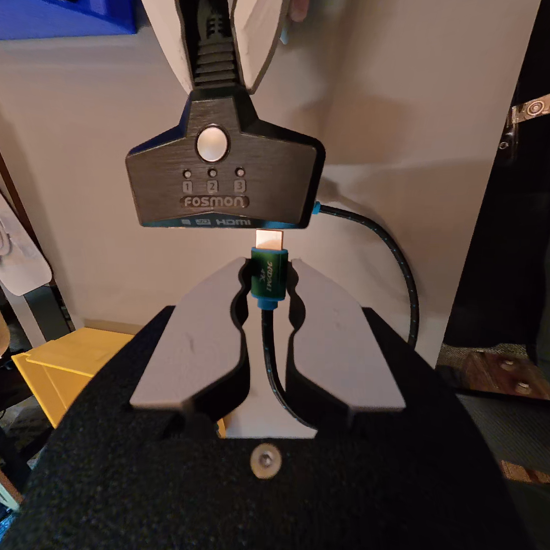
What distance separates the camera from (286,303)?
1.009 ft

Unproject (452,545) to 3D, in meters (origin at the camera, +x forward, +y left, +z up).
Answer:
(0.039, -0.027, -0.042)

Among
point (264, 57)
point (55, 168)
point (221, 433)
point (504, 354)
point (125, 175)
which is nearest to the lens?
point (264, 57)

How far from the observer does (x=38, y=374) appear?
39.8 cm

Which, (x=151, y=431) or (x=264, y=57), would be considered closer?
(x=151, y=431)

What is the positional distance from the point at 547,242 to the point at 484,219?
0.047 m

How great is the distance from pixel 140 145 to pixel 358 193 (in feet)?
0.590

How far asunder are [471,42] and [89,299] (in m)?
0.545

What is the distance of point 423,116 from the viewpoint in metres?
0.205

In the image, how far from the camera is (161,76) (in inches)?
10.00

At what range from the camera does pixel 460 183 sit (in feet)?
0.699

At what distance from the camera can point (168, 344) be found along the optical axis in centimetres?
7.7

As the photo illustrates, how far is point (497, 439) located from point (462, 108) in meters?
0.346

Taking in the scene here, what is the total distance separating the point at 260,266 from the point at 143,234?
26.8cm

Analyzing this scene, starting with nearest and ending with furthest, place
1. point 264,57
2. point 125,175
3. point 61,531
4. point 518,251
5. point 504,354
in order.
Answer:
point 61,531
point 264,57
point 518,251
point 125,175
point 504,354

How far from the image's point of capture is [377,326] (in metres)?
0.086

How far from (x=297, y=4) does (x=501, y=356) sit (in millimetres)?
1168

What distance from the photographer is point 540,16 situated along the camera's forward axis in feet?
0.608

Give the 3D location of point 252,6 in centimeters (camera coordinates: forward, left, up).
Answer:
(10.7, 1.0, 10.7)

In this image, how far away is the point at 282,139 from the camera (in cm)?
11.3

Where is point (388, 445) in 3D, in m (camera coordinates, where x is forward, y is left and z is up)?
(0.054, -0.024, -0.037)

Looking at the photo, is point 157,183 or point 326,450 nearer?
point 326,450

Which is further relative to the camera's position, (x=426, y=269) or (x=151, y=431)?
(x=426, y=269)
